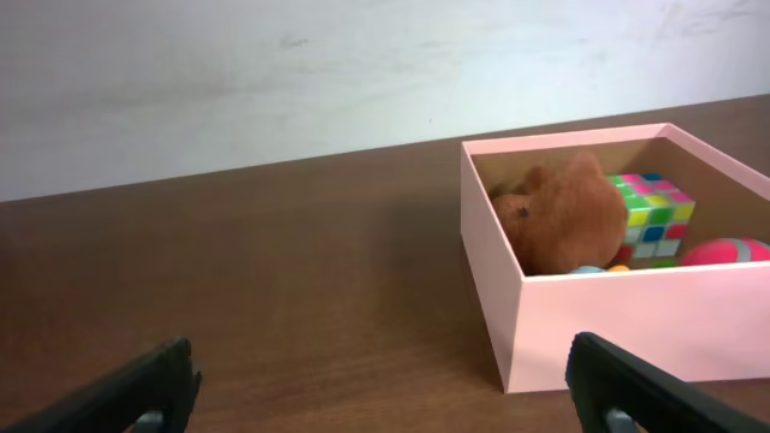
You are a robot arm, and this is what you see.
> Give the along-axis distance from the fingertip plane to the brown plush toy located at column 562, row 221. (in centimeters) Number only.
19
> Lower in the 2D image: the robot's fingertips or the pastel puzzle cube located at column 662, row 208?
the robot's fingertips
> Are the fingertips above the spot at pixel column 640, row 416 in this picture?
yes
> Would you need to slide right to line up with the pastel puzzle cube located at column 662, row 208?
yes
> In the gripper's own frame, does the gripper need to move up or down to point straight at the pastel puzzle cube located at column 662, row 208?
down
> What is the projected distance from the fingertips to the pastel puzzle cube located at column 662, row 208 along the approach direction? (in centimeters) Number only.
22
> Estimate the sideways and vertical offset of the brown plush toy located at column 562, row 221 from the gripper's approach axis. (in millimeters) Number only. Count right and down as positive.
+134, +61
